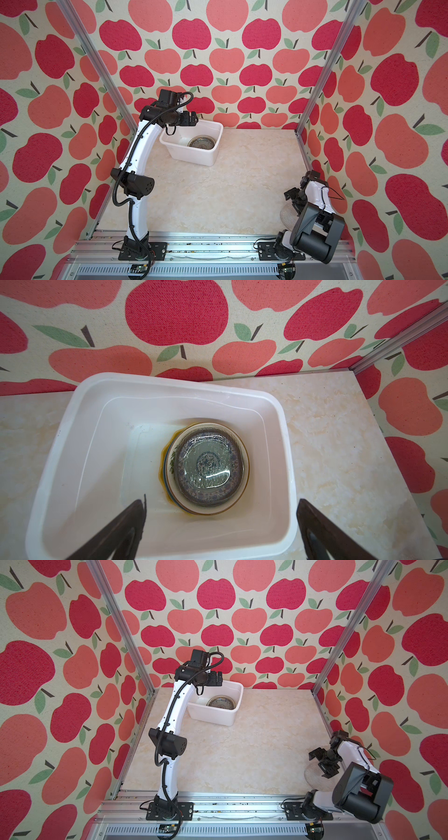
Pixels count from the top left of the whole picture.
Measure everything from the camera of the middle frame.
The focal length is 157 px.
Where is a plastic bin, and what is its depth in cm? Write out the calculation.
Pixel: (72, 450)
Opposite edges: (45, 466), (292, 466)
Apparent size = 292 − 45 = 247 px
Real size ≈ 33.3 cm
Distance = focal length × real size / apparent size = 157 × 33.3 / 247 = 21.2 cm
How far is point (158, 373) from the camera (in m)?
0.414
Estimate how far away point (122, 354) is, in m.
0.333
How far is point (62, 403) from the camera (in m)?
0.373
